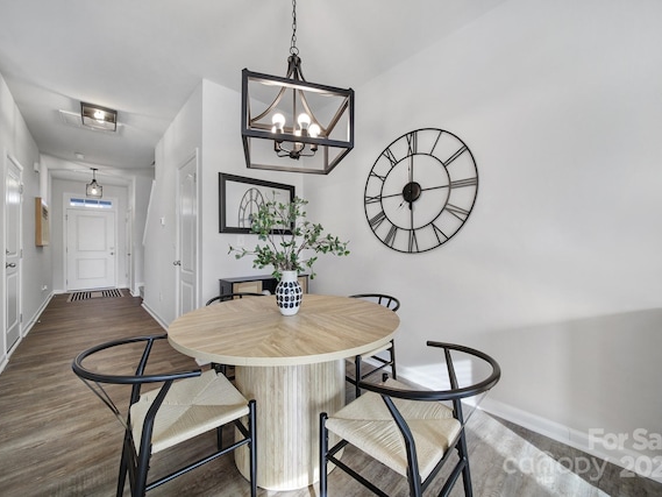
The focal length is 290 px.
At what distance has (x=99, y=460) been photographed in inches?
60.0

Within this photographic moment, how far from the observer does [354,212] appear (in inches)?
113

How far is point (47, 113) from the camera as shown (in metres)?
3.57

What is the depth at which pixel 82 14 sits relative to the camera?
205 cm

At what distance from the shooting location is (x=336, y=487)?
1.34 metres

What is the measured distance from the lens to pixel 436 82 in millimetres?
2216

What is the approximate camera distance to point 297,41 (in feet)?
7.40

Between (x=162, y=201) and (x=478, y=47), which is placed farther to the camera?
(x=162, y=201)

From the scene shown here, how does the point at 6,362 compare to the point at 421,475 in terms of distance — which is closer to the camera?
the point at 421,475

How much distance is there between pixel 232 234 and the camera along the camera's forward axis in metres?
2.98

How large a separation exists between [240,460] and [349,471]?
0.67m

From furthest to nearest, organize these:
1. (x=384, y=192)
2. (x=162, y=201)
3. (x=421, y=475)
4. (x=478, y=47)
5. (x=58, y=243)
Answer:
(x=58, y=243) > (x=162, y=201) > (x=384, y=192) > (x=478, y=47) > (x=421, y=475)

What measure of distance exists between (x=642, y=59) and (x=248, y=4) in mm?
2272

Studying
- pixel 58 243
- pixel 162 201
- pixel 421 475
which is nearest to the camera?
pixel 421 475

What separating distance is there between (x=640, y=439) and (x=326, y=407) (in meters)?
1.60

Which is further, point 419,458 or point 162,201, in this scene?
point 162,201

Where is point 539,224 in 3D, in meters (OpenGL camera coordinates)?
(1.27, 0.15, -1.71)

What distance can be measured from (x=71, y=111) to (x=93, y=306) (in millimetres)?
3280

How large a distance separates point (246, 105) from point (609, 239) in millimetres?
1935

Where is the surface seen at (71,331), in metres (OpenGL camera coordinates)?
(-3.34, -1.06, -3.74)

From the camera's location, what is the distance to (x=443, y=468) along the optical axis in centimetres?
147

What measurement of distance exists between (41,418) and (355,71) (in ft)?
11.5

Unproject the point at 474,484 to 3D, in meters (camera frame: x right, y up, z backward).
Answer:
(0.69, -1.14, -1.36)
